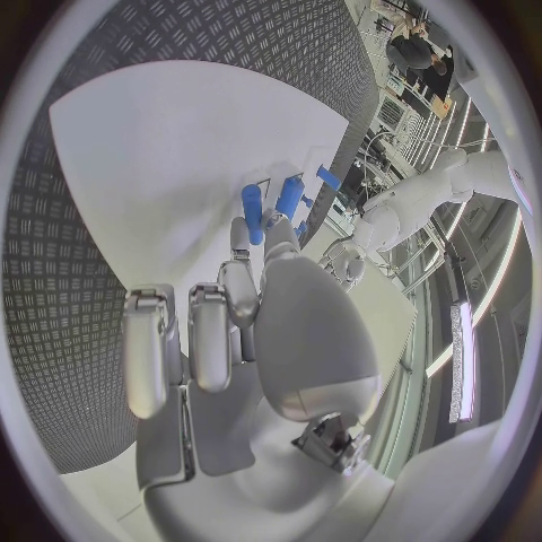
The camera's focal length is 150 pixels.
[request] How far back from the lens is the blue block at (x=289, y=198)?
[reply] 151 mm
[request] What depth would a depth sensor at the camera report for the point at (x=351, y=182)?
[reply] 1382 mm
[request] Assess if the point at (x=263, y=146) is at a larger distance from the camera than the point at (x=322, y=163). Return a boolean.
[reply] False
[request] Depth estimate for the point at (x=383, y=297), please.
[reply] 1041 mm
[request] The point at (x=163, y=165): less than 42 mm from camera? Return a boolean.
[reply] False
